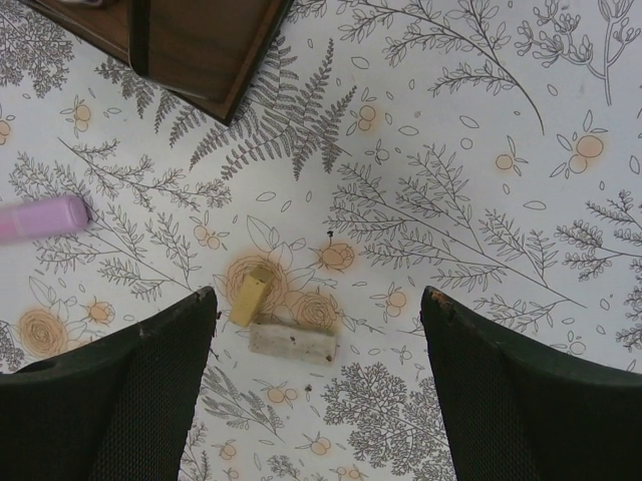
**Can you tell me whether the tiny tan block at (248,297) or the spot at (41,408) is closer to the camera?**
spot at (41,408)

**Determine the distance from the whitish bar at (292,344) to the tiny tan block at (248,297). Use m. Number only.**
0.041

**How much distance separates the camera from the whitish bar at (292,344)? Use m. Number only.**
0.242

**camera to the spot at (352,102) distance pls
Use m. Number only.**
0.219

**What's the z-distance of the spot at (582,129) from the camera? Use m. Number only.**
0.202

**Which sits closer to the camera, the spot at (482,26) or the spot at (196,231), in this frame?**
spot at (482,26)

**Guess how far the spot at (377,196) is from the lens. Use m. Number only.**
0.227

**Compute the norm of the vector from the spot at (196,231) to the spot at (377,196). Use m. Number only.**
0.116

